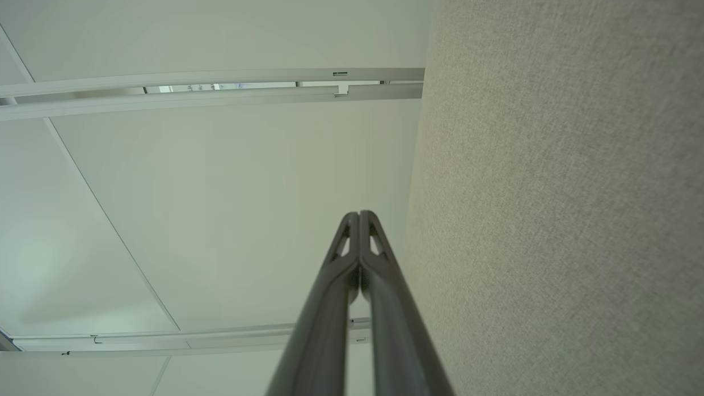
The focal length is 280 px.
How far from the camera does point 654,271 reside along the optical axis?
118 mm

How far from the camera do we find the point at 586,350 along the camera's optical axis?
155 mm

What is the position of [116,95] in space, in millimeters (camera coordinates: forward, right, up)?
(682, -595, 261)

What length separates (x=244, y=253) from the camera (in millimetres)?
979

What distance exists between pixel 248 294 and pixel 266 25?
0.919 metres

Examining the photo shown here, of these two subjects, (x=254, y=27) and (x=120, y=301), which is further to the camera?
(x=120, y=301)

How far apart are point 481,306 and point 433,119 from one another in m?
0.226

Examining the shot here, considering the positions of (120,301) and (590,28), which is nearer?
(590,28)

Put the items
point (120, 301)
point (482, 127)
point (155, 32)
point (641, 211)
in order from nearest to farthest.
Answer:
1. point (641, 211)
2. point (482, 127)
3. point (155, 32)
4. point (120, 301)

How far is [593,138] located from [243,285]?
112.5 cm

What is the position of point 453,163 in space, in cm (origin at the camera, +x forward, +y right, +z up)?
(29.8, 10.8, 3.7)

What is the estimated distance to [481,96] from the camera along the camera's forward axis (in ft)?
0.777

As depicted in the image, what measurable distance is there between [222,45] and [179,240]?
2.103 ft

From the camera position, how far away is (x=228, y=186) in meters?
0.837

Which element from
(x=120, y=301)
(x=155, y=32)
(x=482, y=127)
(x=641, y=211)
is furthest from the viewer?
(x=120, y=301)

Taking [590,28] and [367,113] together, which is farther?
[367,113]

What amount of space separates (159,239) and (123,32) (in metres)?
0.619

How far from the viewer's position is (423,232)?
423mm

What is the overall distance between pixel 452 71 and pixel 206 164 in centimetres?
72.7

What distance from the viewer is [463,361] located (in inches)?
12.20

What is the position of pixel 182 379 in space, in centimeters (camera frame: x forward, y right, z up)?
(108.9, -67.8, -72.9)

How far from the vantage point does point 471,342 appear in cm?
28.6

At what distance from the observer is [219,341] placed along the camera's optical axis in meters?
1.177
